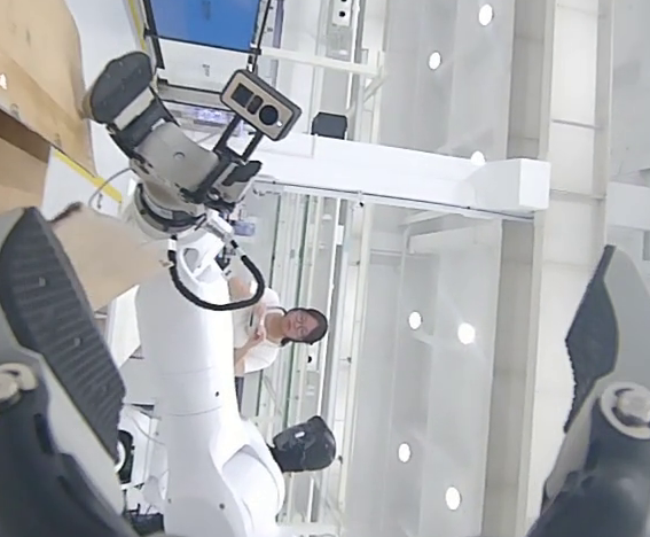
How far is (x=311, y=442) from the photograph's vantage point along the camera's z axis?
207.8 cm

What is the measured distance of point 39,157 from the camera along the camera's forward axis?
14.43 inches

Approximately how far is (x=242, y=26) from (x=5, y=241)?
14.906ft

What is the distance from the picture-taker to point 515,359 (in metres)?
5.63

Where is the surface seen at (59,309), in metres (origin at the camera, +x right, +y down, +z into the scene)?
(-0.048, 0.007, 0.100)

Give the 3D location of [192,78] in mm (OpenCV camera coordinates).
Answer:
(-1297, -1861, 5227)

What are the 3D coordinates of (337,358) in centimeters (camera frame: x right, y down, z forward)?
(17.8, 115.8, 721.9)

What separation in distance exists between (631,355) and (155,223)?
1.436 ft

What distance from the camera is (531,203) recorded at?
17.395 feet

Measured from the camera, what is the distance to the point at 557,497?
0.07 m

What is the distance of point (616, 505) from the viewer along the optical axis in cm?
6.9

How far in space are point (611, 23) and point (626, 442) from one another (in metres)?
6.19

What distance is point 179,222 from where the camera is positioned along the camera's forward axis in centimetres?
47.1

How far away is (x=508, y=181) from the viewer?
5386 millimetres

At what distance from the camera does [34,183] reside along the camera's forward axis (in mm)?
364
